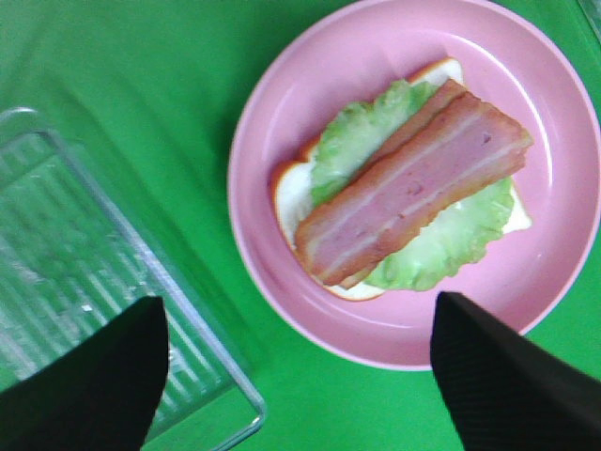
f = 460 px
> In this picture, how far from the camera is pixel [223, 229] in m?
0.278 meters
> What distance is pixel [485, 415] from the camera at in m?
0.094 meters
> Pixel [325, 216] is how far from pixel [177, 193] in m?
0.090 meters
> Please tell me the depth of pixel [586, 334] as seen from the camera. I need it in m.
0.311 meters
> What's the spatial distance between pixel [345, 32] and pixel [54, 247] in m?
0.204 meters
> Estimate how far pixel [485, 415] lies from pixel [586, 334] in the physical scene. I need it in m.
0.270 meters
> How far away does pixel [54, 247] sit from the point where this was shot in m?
0.272 meters
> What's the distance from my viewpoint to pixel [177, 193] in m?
0.272 meters
